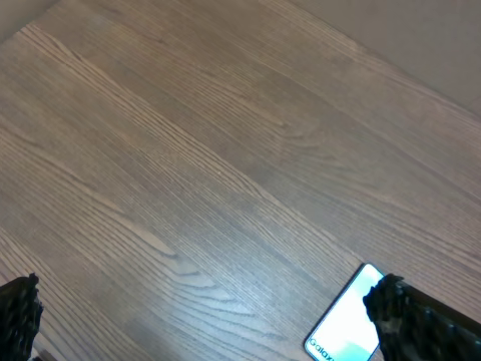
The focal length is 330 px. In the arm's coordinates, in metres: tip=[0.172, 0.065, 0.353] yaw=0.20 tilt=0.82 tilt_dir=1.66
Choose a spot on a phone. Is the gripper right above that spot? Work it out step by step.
Phone: at (342, 340)
Spot straight below the gripper: (160, 302)
Gap right in the picture ≈ 0.247 m
Gap up in the picture ≈ -0.046 m
Picture right, in the arm's axes = (cos(yaw), sin(yaw)) = (cos(0.20), sin(0.20)) = (0.980, 0.199)
Picture up, in the arm's axes = (-sin(yaw), cos(yaw)) = (-0.199, 0.980)
Move = gap right * picture right + gap up * picture up = 0.247 * (0.980, 0.199) + (-0.046) * (-0.199, 0.980) = (0.251, 0.004) m
Goal = tip + move = (0.172, 0.065) + (0.251, 0.004) = (0.423, 0.069) m
Distance to move = sqrt(0.251^2 + 0.004^2) = 0.251 m
Lined up (within 0.02 m)? 0.251 >= 0.02, so no
